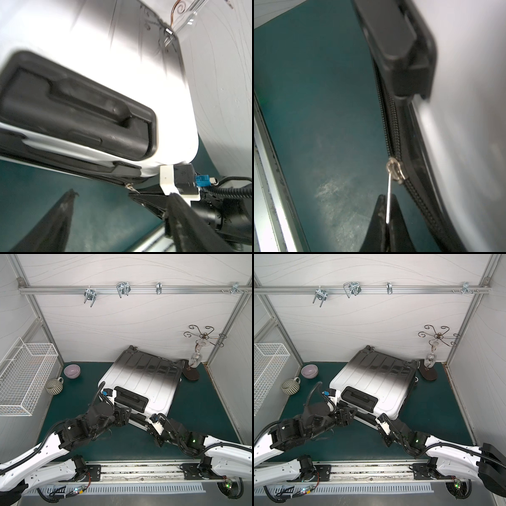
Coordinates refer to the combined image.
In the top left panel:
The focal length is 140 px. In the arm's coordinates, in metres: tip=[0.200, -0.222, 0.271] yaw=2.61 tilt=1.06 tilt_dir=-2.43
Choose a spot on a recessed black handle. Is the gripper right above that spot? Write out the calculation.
Recessed black handle: at (74, 109)
Going straight down, the gripper lands at: (100, 204)
Error right in the picture ≈ -0.035 m
Error up in the picture ≈ 0.083 m
Picture right, in the arm's axes = (cos(yaw), sin(yaw)) = (cos(2.61), sin(2.61)) = (-0.862, 0.507)
Picture up, in the arm's axes = (-sin(yaw), cos(yaw)) = (-0.507, -0.862)
Move = error right × picture right + error up × picture up = -0.035 × (-0.862, 0.507) + 0.083 × (-0.507, -0.862) = (-0.012, -0.089) m
New position = tip + move = (0.200, -0.222) + (-0.012, -0.089) = (0.188, -0.311) m
Distance to move = √((-0.012)² + (-0.089)²) = 0.090 m
Lined up (within 0.02 m)? 0.090 ≥ 0.02, so no
